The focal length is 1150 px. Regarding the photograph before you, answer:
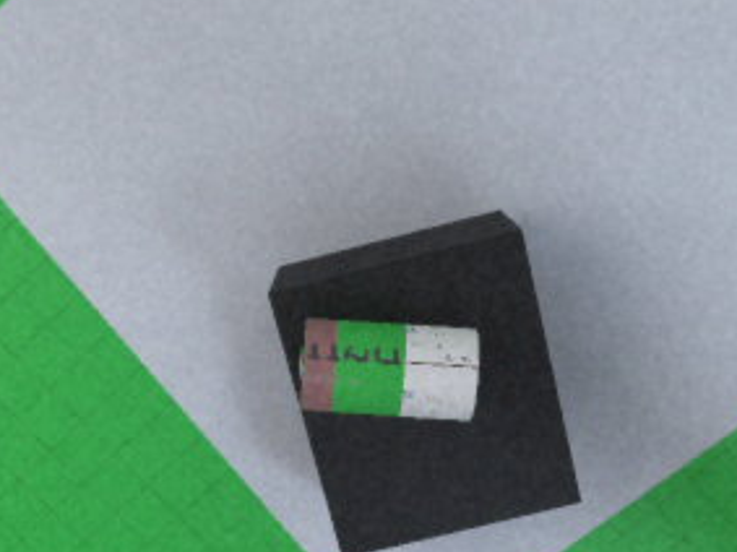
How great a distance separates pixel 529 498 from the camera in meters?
0.438

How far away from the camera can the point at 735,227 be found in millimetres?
488

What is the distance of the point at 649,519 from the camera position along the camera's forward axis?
0.510 m

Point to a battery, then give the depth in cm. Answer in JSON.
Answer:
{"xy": [389, 368], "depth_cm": 39.6}

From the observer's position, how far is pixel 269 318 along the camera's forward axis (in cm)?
49.2

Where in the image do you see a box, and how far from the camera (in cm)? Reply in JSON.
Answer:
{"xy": [423, 456], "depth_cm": 43.5}
